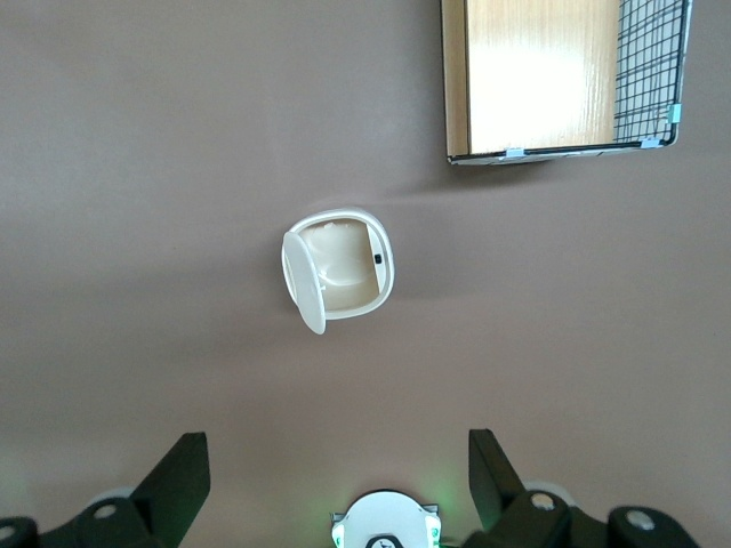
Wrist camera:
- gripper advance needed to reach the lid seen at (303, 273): 38.1 centimeters
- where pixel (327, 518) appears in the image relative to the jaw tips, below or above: Below
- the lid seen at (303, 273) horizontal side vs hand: Left
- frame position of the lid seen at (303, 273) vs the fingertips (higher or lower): Higher
